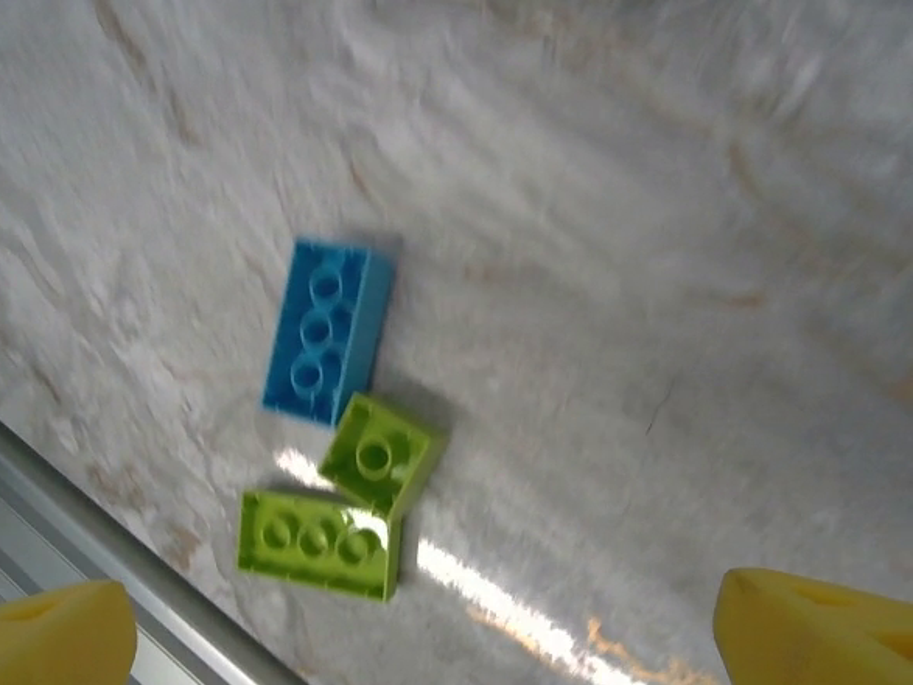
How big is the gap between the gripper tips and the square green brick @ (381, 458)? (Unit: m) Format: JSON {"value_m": 0.119}
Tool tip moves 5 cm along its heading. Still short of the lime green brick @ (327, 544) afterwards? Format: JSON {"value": true}
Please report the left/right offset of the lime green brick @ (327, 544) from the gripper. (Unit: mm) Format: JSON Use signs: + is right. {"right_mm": -33}
